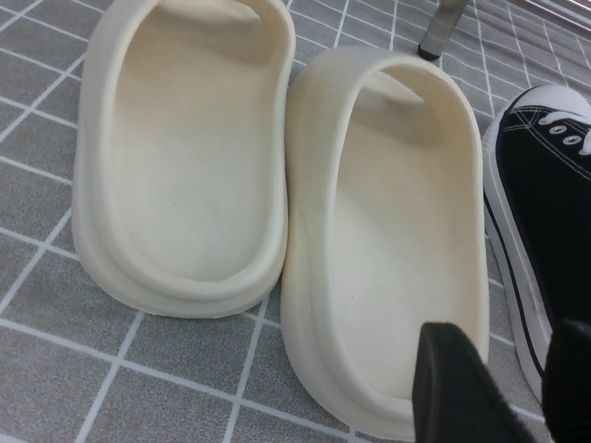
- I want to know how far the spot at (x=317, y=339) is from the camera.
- 0.223 metres from the camera.
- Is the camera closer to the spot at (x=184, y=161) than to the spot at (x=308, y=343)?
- No
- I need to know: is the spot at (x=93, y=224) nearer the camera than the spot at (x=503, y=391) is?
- Yes
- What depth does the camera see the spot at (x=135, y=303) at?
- It's about 0.224 metres away.
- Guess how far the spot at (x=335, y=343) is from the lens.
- It's about 0.217 metres away.
